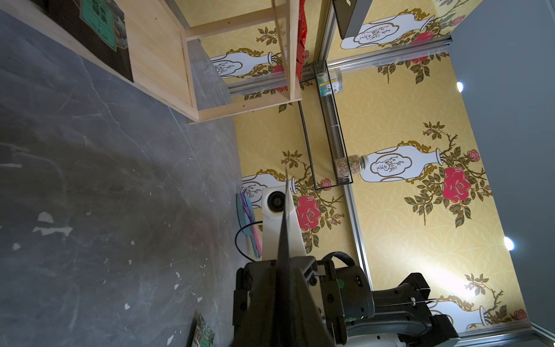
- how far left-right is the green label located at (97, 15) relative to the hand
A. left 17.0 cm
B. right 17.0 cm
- A
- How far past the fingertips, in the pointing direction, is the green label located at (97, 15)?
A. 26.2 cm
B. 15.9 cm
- B
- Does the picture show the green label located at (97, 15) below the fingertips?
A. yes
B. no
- B
